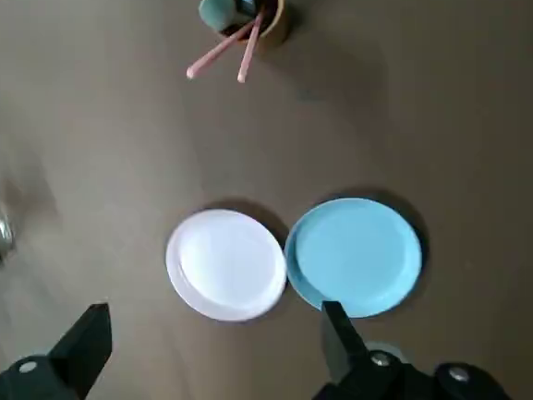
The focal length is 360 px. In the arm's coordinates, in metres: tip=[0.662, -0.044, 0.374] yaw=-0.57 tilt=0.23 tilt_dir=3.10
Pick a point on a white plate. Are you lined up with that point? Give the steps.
White plate: at (225, 265)
Going straight down, the gripper lands at: (283, 160)
Offset right in the picture ~ -0.086 m
Offset up in the picture ~ -0.167 m
Picture right, in the arm's axes = (cos(yaw), sin(yaw)) = (cos(-0.57), sin(-0.57)) = (0.842, -0.540)
Picture up, in the arm's axes = (-sin(yaw), cos(yaw)) = (0.540, 0.842)
Move = offset right * picture right + offset up * picture up = -0.086 * (0.842, -0.540) + (-0.167) * (0.540, 0.842) = (-0.163, -0.094) m
Target = tip + move = (0.662, -0.044) + (-0.163, -0.094) = (0.499, -0.138) m
Length of the move = sqrt((-0.163)**2 + (-0.094)**2) = 0.188 m
Lined up (within 0.02 m)? 0.188 >= 0.02, so no
